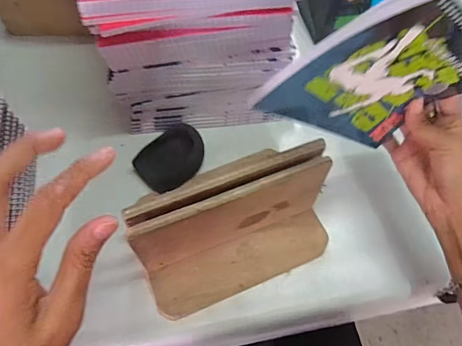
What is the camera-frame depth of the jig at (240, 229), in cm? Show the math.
Edge pixels: (128, 243), (331, 161)
True span across the view ~ 21.4 cm
Apparent span = sqrt((331 - 128)**2 + (243 - 161)**2) = 219 px
Focal length ~ 390 px
Depth = focal length * true span / apparent span = 390 * 21.4 / 219 = 38.1 cm
